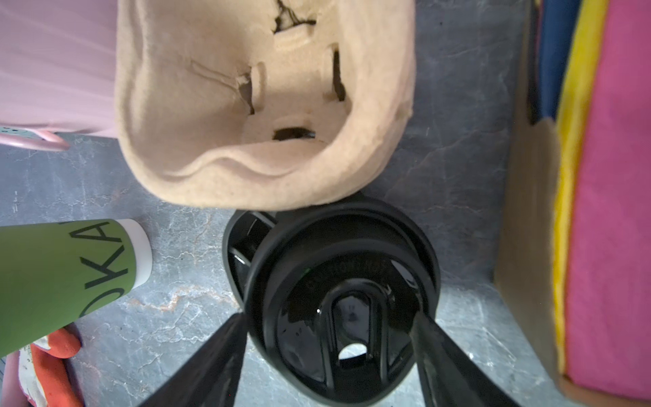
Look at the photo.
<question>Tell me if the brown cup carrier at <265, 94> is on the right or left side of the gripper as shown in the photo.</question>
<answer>Left.</answer>
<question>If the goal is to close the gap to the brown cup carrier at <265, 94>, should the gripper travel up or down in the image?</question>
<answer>Up.</answer>
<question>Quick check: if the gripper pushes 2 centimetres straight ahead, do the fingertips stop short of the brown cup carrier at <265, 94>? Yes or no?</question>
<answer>Yes.</answer>
